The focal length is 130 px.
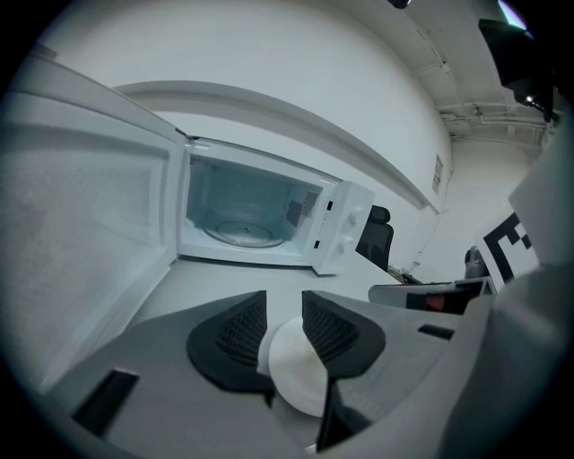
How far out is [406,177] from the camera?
108.2cm

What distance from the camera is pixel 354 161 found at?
102.0 centimetres

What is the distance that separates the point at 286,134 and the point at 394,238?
1.806 m

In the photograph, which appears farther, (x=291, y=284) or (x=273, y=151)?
(x=273, y=151)

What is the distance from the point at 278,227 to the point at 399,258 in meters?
2.292

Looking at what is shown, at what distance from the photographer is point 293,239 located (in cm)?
39.6

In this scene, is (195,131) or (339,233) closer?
(339,233)

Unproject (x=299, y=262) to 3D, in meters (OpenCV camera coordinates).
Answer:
(0.034, 0.089, 0.339)

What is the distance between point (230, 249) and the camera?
0.275 m

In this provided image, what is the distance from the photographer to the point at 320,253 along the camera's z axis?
33.3 cm

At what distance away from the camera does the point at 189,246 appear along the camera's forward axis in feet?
0.798

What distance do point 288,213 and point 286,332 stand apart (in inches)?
14.28

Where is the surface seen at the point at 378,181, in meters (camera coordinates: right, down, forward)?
(0.927, -0.459, 1.159)

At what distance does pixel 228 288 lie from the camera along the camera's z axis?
9.17 inches

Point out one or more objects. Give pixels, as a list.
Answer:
- plate [295, 368]

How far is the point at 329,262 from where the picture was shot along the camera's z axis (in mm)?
328

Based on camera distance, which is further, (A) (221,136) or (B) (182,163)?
(A) (221,136)

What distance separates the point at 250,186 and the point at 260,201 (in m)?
0.069
